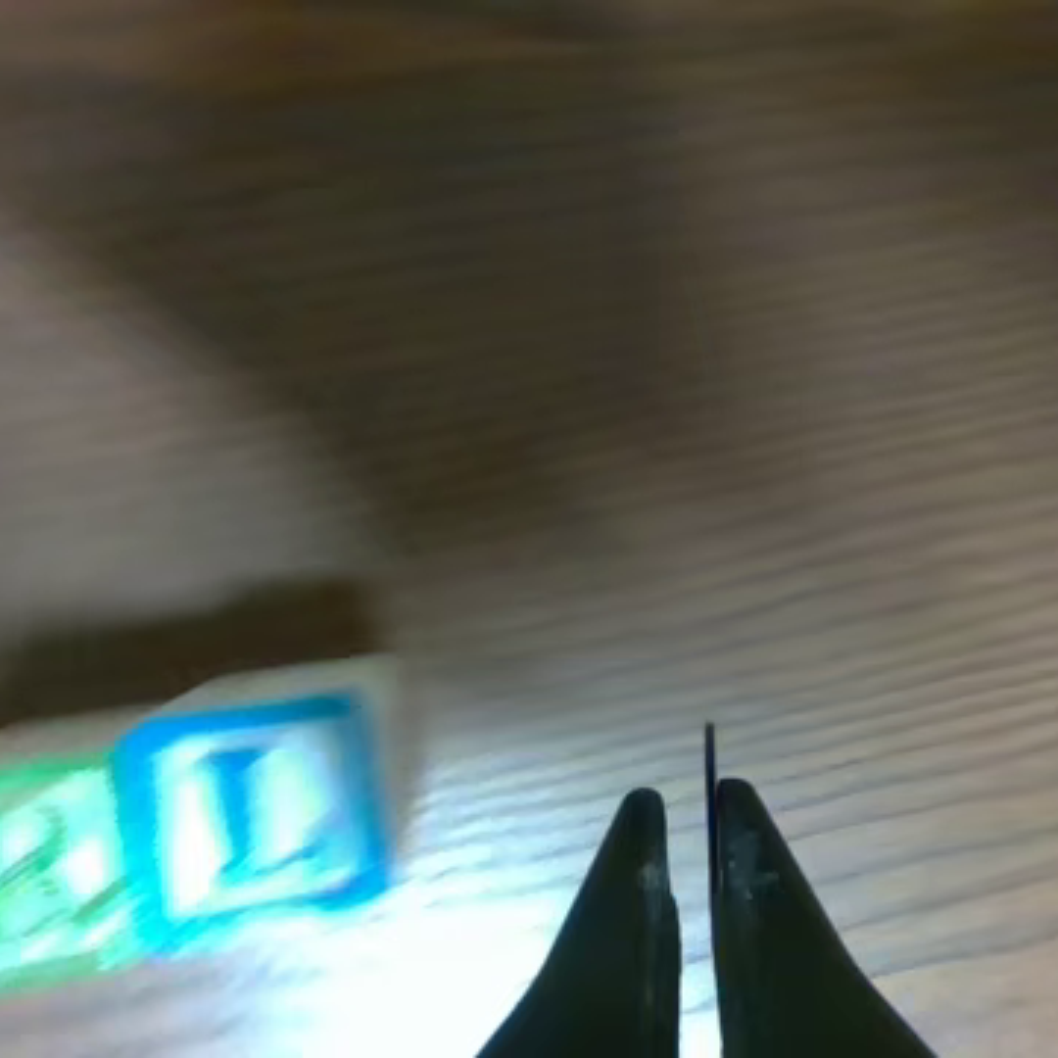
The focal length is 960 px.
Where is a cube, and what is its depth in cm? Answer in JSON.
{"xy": [257, 841], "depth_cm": 12.2}
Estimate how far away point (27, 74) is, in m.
0.145
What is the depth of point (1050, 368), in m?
0.173
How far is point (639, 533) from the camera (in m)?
0.160
